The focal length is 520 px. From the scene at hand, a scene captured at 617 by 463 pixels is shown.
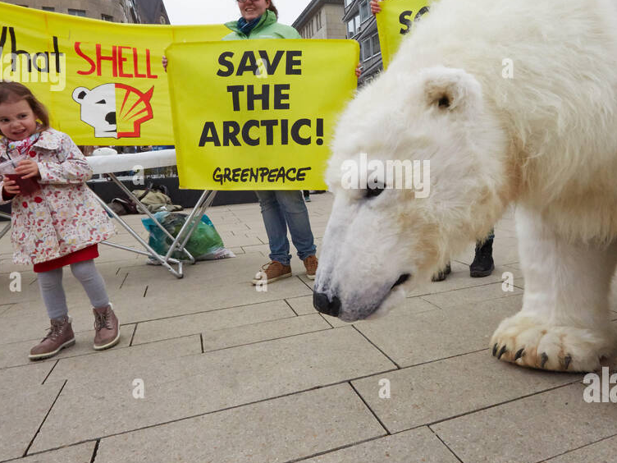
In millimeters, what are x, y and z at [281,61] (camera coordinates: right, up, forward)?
(-205, 1442, 4453)

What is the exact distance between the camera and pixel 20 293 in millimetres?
4750

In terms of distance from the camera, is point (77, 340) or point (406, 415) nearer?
point (406, 415)

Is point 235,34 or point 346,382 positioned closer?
point 346,382

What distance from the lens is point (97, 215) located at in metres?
3.17

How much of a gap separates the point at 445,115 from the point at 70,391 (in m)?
2.07

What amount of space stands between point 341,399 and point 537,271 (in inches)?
40.8

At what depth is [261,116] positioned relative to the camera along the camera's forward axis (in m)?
4.56

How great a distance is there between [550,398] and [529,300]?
1.74ft

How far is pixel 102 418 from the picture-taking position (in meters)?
2.24

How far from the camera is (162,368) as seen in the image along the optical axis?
272cm

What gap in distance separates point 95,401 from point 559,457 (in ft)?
6.15

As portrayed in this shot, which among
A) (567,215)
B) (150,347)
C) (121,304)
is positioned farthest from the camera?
(121,304)

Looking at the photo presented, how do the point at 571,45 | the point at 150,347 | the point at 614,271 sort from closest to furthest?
the point at 571,45 → the point at 614,271 → the point at 150,347

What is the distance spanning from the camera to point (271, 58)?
14.6 feet

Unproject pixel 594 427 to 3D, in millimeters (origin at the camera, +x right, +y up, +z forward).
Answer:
(995, -681, 1705)

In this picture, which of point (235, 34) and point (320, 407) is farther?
point (235, 34)

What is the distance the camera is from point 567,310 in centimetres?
219

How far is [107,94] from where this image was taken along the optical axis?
21.4ft

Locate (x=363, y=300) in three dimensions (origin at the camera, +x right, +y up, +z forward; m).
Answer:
(0.18, -0.22, 1.67)

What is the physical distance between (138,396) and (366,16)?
138ft

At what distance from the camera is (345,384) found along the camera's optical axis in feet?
7.48

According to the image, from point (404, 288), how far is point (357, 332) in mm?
1241
